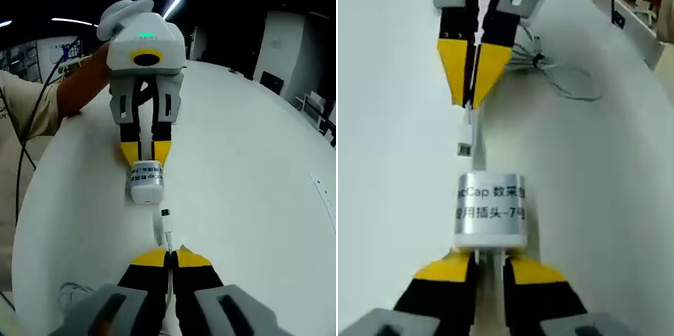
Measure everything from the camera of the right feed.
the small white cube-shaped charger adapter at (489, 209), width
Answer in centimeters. 3.2 centimeters
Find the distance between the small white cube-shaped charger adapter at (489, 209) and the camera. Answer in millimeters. 106 millimeters
